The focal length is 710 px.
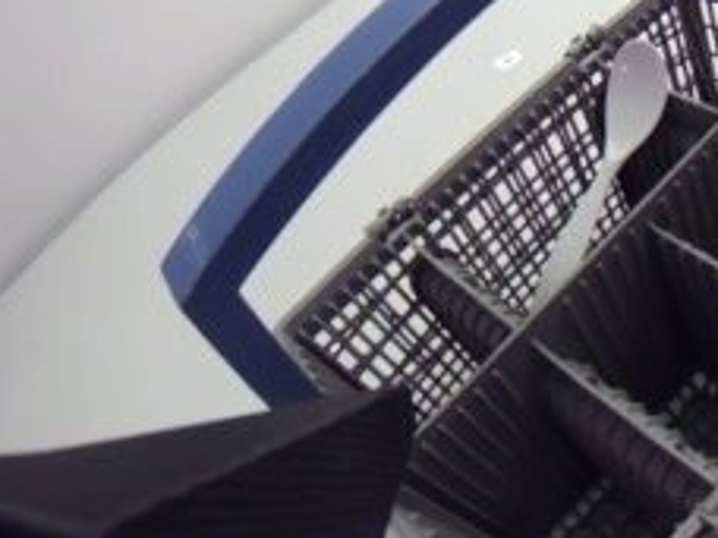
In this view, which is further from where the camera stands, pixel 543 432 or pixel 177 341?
pixel 177 341

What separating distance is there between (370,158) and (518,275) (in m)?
0.231

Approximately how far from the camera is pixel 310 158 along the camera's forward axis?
12.6 centimetres

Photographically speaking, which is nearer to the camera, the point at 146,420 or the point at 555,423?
the point at 555,423

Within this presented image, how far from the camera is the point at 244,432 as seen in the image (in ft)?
0.260

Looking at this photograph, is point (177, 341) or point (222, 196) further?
point (177, 341)

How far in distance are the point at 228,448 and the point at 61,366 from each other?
53.0 cm

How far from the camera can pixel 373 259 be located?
246 millimetres

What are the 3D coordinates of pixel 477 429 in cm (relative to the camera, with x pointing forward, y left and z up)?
(20.4, -3.3, -4.7)

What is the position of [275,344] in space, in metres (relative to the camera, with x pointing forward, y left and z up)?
(0.147, 0.018, -0.015)

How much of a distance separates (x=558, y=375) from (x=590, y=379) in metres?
0.012

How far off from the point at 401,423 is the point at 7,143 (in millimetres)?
647

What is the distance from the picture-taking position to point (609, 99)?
231mm

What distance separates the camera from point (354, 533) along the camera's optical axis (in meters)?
0.093

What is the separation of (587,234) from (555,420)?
0.067 meters

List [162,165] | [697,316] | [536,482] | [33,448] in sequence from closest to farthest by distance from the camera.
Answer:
[697,316] → [536,482] → [33,448] → [162,165]

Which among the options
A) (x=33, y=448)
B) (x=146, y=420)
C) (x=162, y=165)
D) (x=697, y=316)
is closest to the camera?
(x=697, y=316)

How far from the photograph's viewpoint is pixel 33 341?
0.595m

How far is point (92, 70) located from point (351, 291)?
0.500 meters

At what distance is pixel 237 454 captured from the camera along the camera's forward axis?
7.1 centimetres

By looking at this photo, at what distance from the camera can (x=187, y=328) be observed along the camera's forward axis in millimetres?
479

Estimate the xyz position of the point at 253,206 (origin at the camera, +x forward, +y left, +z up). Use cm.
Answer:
(12.6, 1.9, 1.1)

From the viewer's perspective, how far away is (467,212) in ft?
0.825
